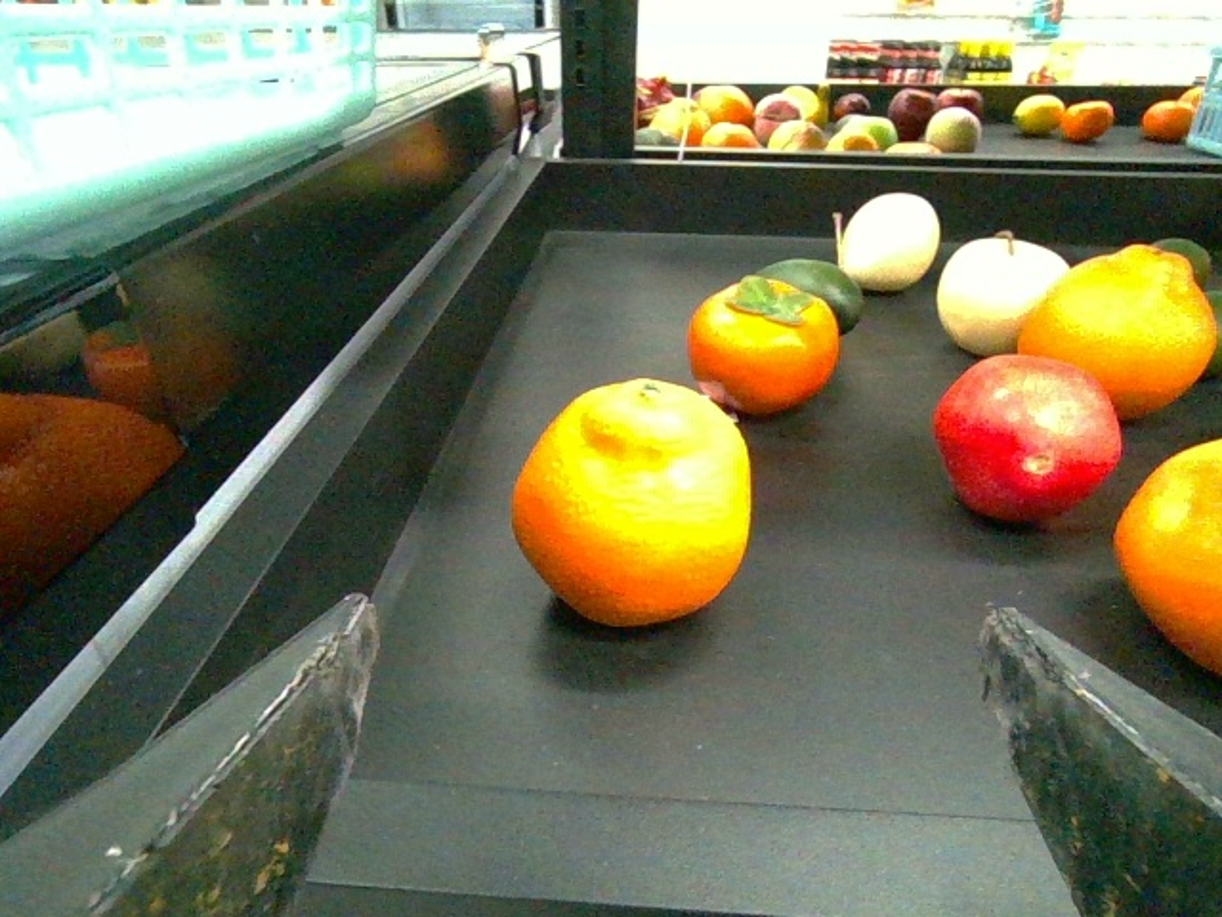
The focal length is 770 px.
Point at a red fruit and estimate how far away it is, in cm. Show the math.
Location: (1024, 425)
Opposite edges: (999, 355), (1057, 513)
Size in the image = √((1057 - 999)² + (513 - 355)²) = 168 px
Physical size ≈ 8.0 cm
Distance from the camera = focal length × physical size / size in the image = 770 × 8.0 / 168 = 36.7 cm
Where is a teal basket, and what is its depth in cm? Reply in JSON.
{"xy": [134, 104], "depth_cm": 24.5}
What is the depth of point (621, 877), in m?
0.165
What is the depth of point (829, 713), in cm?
27.6
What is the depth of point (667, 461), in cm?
27.2
